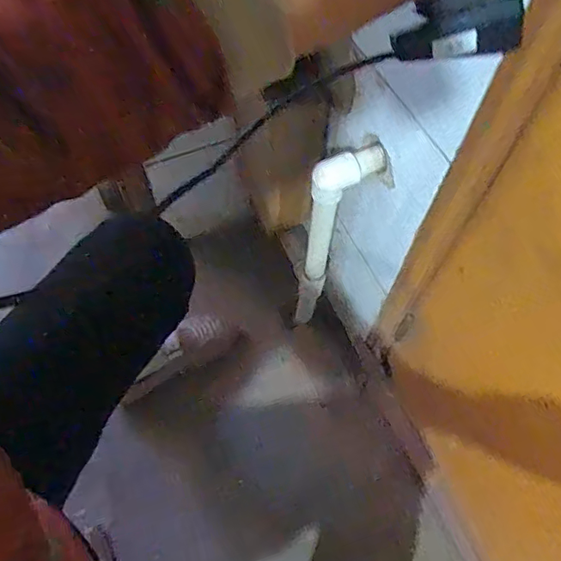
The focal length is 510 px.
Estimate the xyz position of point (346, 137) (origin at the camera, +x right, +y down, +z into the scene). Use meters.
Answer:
(0.090, -0.196, 0.686)

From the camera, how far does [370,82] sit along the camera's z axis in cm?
60.1

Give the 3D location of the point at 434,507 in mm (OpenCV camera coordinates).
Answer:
(261, 383, 876)

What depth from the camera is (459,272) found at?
0.562 metres

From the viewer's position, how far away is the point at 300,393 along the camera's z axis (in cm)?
98.8

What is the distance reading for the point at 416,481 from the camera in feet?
2.934

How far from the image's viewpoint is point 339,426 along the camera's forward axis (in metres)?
0.959

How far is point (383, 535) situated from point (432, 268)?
0.512 m

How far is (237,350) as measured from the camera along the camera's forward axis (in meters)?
1.001

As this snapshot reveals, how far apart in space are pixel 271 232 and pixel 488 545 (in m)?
0.632

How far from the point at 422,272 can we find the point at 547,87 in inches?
12.73

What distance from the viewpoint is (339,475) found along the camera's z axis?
93.2 centimetres

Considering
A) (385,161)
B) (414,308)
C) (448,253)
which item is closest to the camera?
(448,253)

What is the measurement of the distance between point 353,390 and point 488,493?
27.6 centimetres

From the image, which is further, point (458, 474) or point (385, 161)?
point (458, 474)

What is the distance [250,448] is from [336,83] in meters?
0.653

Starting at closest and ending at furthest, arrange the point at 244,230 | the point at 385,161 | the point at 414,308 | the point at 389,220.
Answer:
the point at 385,161 → the point at 414,308 → the point at 389,220 → the point at 244,230

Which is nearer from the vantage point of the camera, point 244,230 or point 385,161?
point 385,161

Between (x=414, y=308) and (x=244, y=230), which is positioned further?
(x=244, y=230)

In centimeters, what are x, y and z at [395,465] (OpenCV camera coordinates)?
(20.3, 32.4, 91.0)

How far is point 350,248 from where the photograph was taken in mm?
870

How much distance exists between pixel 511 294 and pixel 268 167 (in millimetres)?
441

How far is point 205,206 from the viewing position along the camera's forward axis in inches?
34.60
